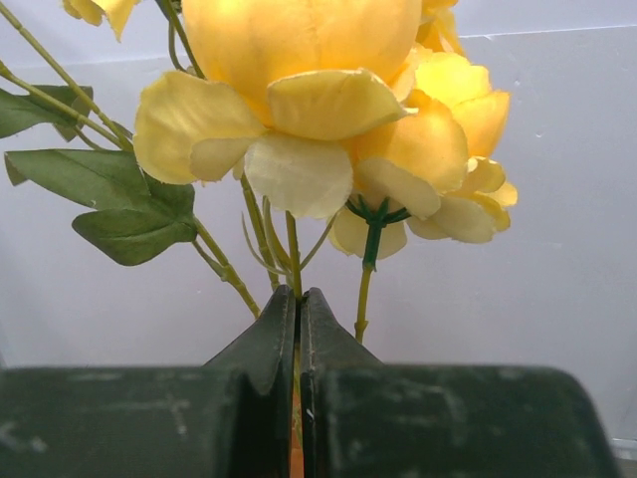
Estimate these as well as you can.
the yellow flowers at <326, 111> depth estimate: 8 cm
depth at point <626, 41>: 44 cm
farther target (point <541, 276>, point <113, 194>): Point <541, 276>
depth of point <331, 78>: 7 cm
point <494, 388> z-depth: 3 cm
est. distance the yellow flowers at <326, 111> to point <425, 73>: 3 cm
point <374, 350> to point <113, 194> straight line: 58 cm
